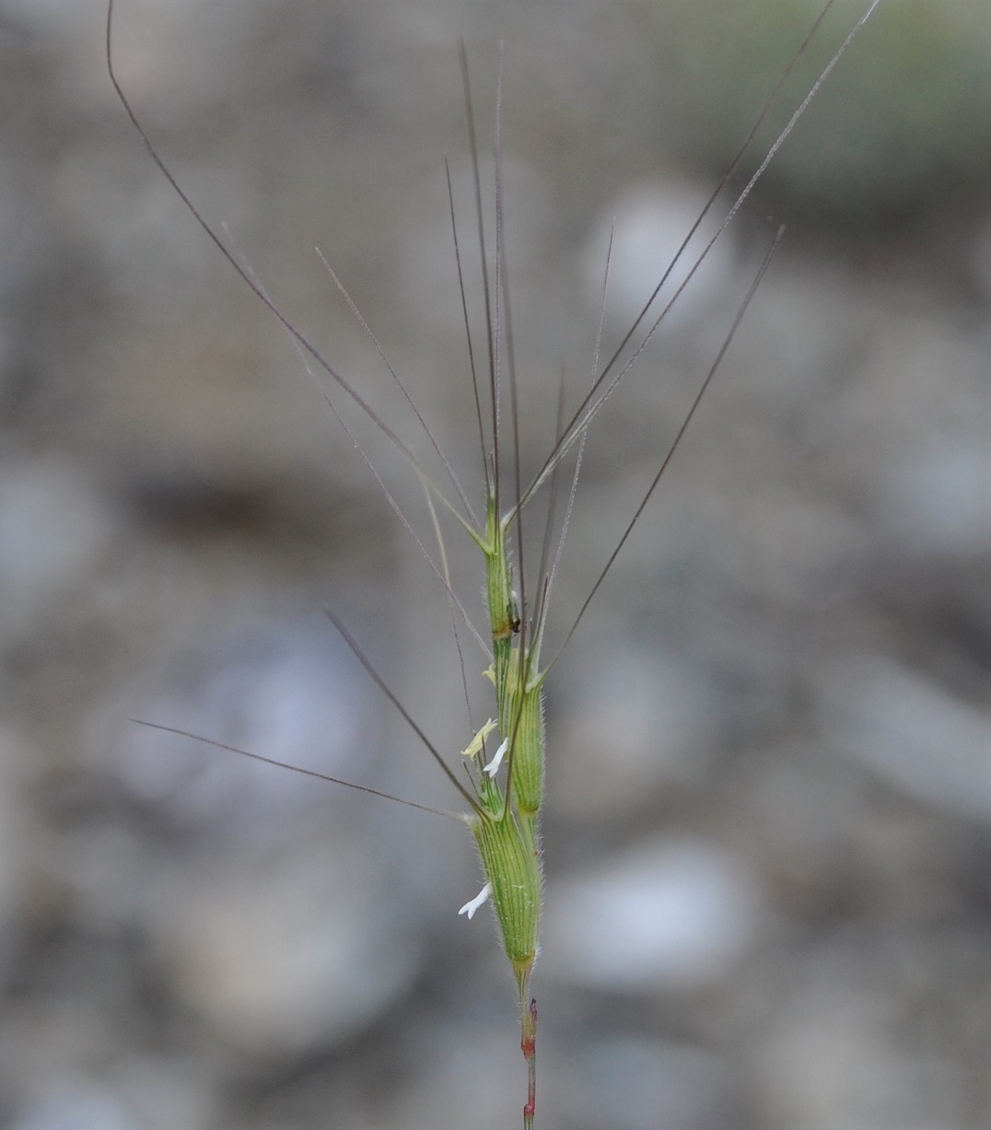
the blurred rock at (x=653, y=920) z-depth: 17cm
